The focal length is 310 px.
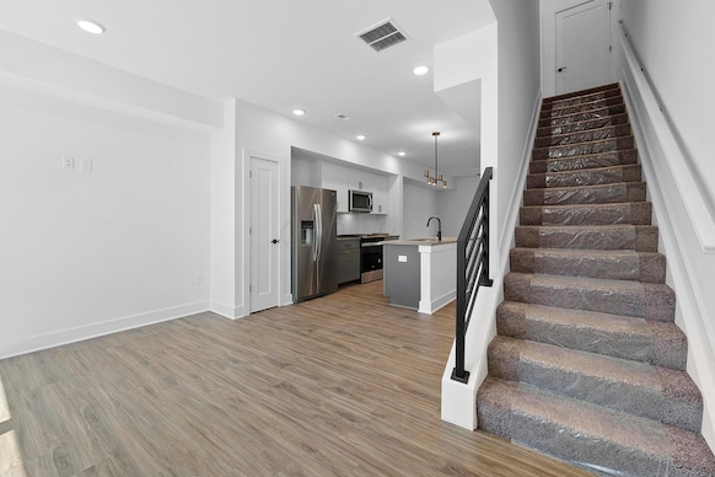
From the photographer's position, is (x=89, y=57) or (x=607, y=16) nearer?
(x=89, y=57)

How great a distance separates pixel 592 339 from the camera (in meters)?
1.81

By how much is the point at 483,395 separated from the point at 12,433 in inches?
106

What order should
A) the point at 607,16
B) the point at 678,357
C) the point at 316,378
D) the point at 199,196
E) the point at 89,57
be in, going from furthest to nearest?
1. the point at 607,16
2. the point at 199,196
3. the point at 89,57
4. the point at 316,378
5. the point at 678,357

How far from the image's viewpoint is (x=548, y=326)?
1955 mm

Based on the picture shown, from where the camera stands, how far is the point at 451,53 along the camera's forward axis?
106 inches

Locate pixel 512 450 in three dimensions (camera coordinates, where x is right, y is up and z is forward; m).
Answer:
(0.79, -1.07, 1.59)

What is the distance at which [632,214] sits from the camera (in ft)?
7.93

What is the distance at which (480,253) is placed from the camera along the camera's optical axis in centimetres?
216

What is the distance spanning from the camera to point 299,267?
4.75m

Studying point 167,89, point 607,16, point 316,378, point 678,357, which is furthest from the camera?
point 607,16

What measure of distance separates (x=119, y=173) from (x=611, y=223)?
493 centimetres

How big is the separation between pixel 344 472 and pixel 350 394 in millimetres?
671

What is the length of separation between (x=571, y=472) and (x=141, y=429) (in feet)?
7.48

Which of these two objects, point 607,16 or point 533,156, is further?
point 607,16

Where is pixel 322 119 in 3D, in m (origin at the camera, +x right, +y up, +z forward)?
(-0.54, 1.84, 4.73)

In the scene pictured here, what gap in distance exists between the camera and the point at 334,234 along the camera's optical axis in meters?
5.40

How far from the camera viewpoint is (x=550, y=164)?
329 cm

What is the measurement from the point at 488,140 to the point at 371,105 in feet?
7.12

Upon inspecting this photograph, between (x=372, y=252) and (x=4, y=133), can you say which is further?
(x=372, y=252)

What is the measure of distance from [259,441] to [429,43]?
10.7 feet

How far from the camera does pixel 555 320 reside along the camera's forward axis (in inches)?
76.4

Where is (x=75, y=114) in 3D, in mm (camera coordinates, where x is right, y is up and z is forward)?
(-2926, 1288, 3177)
